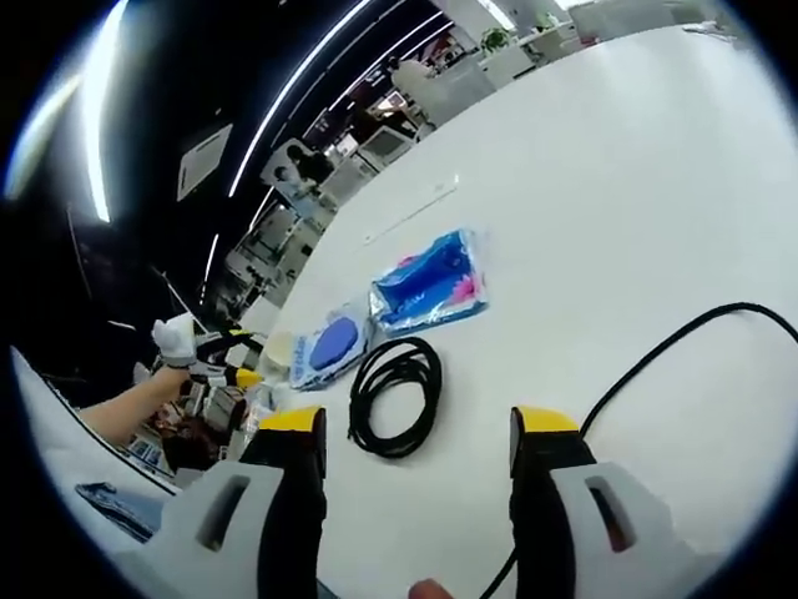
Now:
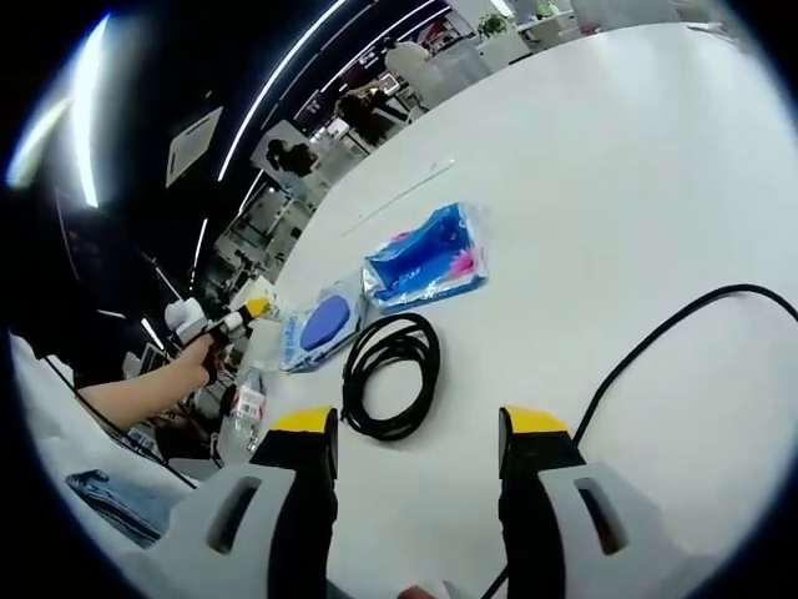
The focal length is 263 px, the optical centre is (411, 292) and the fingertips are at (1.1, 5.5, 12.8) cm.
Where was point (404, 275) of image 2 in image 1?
[409, 299]
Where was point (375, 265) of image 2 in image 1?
[382, 289]
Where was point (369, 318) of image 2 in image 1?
[376, 341]
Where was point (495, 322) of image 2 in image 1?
[495, 346]
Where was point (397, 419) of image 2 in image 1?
[400, 438]
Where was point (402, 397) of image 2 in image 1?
[405, 417]
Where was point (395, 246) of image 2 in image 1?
[401, 271]
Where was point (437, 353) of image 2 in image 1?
[438, 376]
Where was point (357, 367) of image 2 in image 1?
[363, 388]
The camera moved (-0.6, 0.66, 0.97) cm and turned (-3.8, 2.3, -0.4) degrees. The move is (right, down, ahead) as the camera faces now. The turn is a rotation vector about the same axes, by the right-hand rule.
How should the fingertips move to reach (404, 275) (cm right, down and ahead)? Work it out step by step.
Same point in image 1: (409, 299)
Lens distortion: small
With the camera's turn undone = (409, 299) rotated by (3.8, -2.3, 0.4) degrees = (398, 281)
Parallax in x = 398 - 404 = -6 px, too small to triangulate
Depth ~ 28.5 cm
Right of the camera = (x - centre x) * depth / focal length = (404 - 411) * 28.5 / 263 = -0.8 cm
Down from the camera = (y - centre y) * depth / focal length = (275 - 292) * 28.5 / 263 = -1.8 cm
Offset = (right, down, depth) - fingertips = (-0.8, -1.8, 28.5) - (1.1, 5.5, 12.8) = (-1.9, -7.3, 15.7) cm
Between the fingers? no
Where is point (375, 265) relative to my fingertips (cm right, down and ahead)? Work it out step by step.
Same point in image 1: (382, 289)
Lens distortion: small
With the camera's turn undone = (382, 289) rotated by (3.8, -2.3, 0.4) degrees = (371, 271)
Parallax in y = 271 - 265 = 6 px, too small to triangulate
Depth ~ 29.7 cm
Right of the camera = (x - centre x) * depth / focal length = (375 - 411) * 29.7 / 263 = -4.1 cm
Down from the camera = (y - centre y) * depth / focal length = (265 - 292) * 29.7 / 263 = -3.0 cm
Offset = (right, down, depth) - fingertips = (-4.1, -3.0, 29.7) - (1.1, 5.5, 12.8) = (-5.2, -8.5, 16.9) cm
Between the fingers? no
